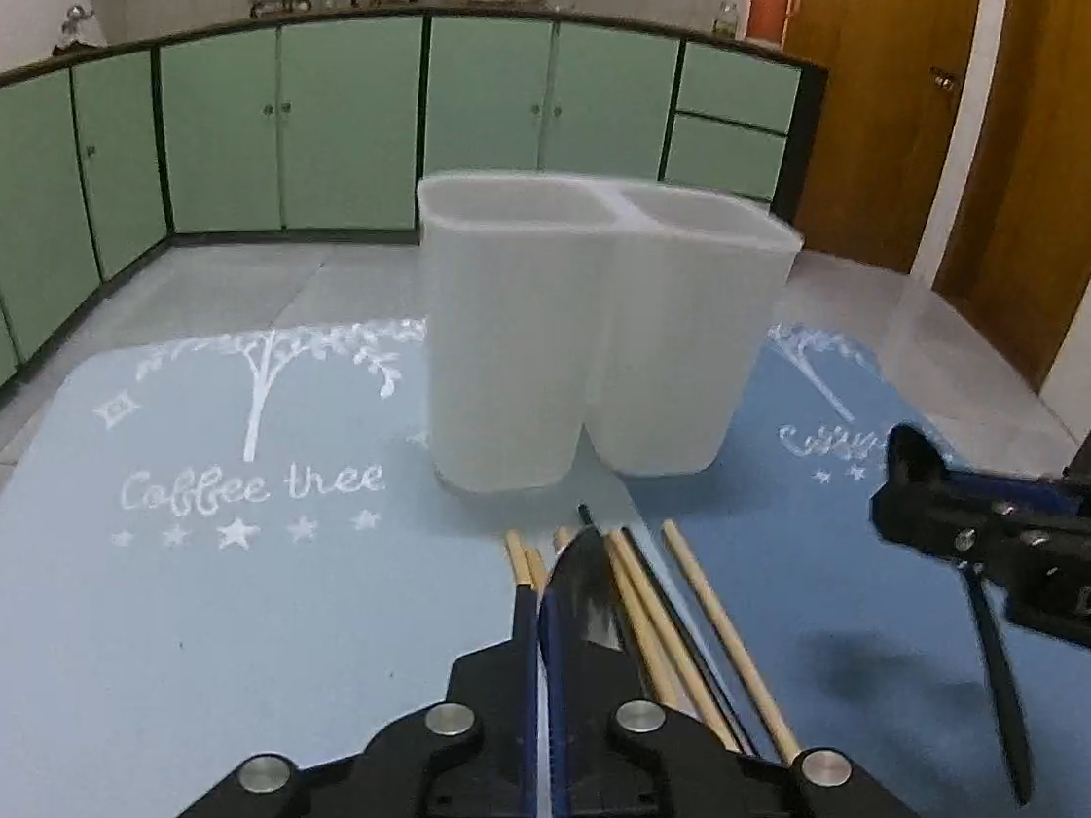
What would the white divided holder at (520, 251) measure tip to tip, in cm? 13.9 centimetres
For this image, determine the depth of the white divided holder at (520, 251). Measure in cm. 18.9 centimetres
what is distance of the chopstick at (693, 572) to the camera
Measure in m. 0.234 metres
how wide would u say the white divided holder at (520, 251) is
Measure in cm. 6.4 centimetres
